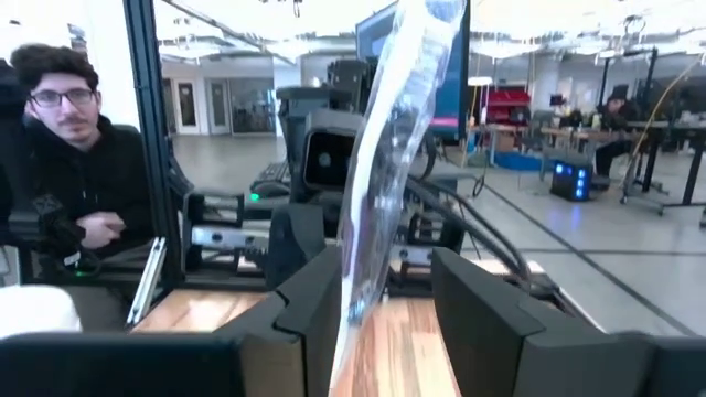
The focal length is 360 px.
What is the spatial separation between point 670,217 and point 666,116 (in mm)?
1090

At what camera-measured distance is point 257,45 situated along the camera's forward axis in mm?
4548

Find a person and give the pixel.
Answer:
[66, 165]

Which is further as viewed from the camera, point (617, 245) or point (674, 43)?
point (674, 43)

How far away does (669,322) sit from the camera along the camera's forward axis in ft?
6.56

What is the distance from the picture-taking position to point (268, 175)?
4.016ft

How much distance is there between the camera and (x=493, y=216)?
12.392 feet

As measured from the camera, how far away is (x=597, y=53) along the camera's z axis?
184.50 inches

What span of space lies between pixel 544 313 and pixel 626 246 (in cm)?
375.8

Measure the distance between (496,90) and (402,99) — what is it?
5.55 m

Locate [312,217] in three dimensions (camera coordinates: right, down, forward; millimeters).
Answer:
(-24, 11, 217)

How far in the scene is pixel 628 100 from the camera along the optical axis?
4.14 metres

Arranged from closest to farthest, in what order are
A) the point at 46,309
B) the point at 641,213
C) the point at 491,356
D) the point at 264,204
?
the point at 491,356
the point at 46,309
the point at 264,204
the point at 641,213

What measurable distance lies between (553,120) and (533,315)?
565.1 centimetres

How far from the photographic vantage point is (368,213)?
11.9 centimetres

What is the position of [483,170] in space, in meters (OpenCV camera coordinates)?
(2.080, -0.465, 5.694)

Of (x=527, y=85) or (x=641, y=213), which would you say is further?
(x=527, y=85)

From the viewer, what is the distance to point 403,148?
0.374 ft
